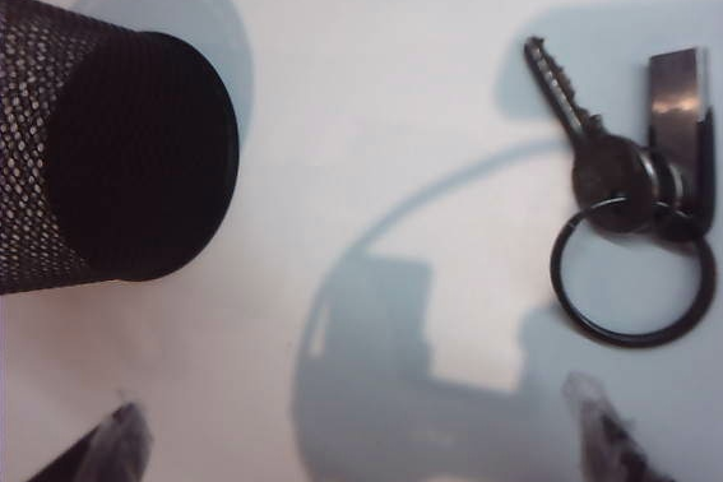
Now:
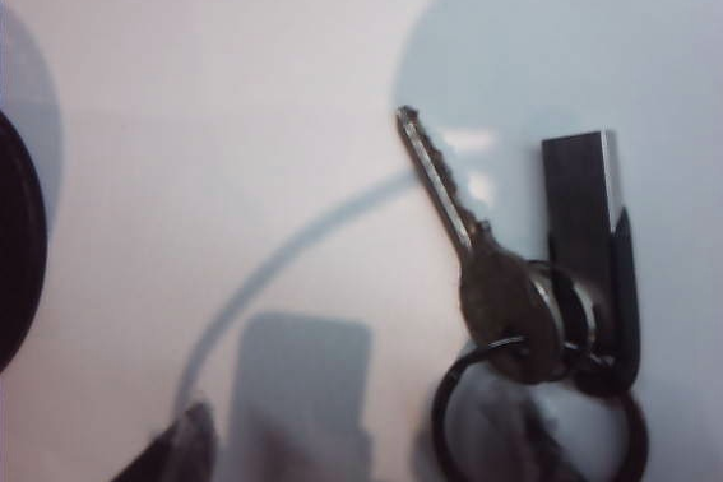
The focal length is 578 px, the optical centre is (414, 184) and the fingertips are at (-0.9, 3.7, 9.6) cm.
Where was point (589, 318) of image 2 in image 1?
[678, 185]
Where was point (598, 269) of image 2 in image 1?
[687, 152]
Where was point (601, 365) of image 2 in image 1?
[684, 218]
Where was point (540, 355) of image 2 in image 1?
[638, 208]
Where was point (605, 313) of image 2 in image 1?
[690, 182]
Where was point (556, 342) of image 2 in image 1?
[652, 199]
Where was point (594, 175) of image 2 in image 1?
[690, 81]
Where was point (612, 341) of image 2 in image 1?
[694, 202]
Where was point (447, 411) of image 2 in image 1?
[563, 252]
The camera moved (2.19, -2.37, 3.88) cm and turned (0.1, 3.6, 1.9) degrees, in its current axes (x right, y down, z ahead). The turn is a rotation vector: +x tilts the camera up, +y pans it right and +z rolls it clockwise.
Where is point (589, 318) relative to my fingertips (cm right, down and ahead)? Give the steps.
Match in image 1: (678, 185)
Lens distortion: small
With the camera's turn undone = (678, 185) rotated by (-0.1, -3.6, -1.9) degrees = (635, 178)
Parallax in y = 178 − 318 = -140 px
Pixels from centre = 178 − 184 = -6 px
Depth = (focal length × move down − pixels from centre × move ahead) / parallax = (578 × (-2.37) − (-6) × 3.88) / (-140) = (-1369.86 − (-23.28)) / (-140) = -1346.58 / (-140) = 9.6 cm
Right of the camera = (x − centre x) × depth / focal length = (589 − 414) × 9.6 / 578 = 2.9 cm
Down from the camera = (y − centre y) × depth / focal length = (318 − 184) × 9.6 / 578 = 2.2 cm
Offset = (right, down, depth) − fingertips = (2.9, 2.2, 9.6) − (-0.9, 3.7, 9.6) = (3.8, -1.5, 0.0) cm
Between the fingers? maybe
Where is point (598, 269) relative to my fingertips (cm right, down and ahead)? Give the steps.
Match in image 1: (687, 152)
Lens distortion: small
With the camera's turn undone = (687, 152) rotated by (-0.1, -3.6, -1.9) degrees = (643, 146)
Parallax in y = 146 − 269 = -123 px
Pixels from centre = 146 − 184 = -38 px
Depth = (focal length × move down − pixels from centre × move ahead) / parallax = (578 × (-2.37) − (-38) × 3.88) / (-123) = (-1369.86 − (-147.44)) / (-123) = -1222.42 / (-123) = 9.9 cm
Right of the camera = (x − centre x) × depth / focal length = (598 − 414) × 9.9 / 578 = 3.2 cm
Down from the camera = (y − centre y) × depth / focal length = (269 − 184) × 9.9 / 578 = 1.5 cm
Offset = (right, down, depth) − fingertips = (3.2, 1.5, 9.9) − (-0.9, 3.7, 9.6) = (4.1, -2.2, 0.3) cm
Between the fingers? no
